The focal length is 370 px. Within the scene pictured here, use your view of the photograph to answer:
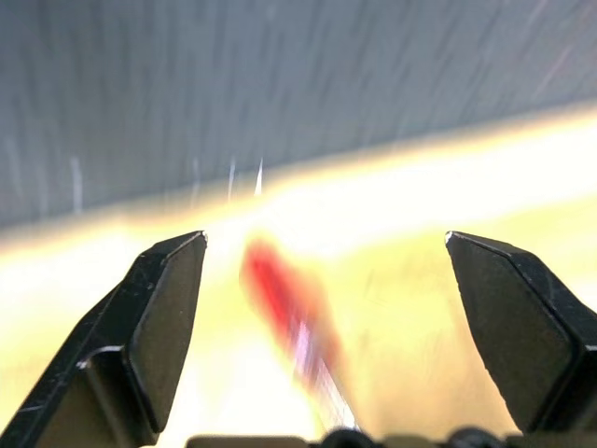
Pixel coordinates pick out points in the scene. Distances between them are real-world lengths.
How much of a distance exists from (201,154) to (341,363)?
0.487ft

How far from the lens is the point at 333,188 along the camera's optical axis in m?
0.260

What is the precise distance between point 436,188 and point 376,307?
0.328 feet

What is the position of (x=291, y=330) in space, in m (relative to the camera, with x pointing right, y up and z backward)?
(-0.004, -0.061, -0.213)

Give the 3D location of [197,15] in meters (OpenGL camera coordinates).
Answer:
(-0.046, 0.097, -0.169)

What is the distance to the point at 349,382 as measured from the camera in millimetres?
192

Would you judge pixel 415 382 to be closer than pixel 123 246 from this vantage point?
Yes

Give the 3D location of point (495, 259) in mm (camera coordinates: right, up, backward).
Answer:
(45, -8, -84)

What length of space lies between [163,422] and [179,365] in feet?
0.039

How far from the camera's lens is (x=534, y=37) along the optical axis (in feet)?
0.662

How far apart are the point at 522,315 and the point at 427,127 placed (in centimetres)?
19.0

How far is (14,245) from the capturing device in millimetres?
264

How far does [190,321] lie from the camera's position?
89mm

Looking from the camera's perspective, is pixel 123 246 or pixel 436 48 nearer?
pixel 436 48

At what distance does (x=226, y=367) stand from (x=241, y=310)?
34 millimetres

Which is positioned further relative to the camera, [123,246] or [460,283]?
[123,246]

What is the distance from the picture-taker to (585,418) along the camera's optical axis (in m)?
0.062

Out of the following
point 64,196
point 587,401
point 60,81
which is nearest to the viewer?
point 587,401

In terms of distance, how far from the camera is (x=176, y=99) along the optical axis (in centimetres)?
19.9

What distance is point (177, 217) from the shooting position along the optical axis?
26.4 cm

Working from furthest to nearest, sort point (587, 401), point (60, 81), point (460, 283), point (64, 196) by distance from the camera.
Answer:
point (64, 196)
point (60, 81)
point (460, 283)
point (587, 401)

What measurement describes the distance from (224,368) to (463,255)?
0.510 feet

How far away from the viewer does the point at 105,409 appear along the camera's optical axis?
0.062 m
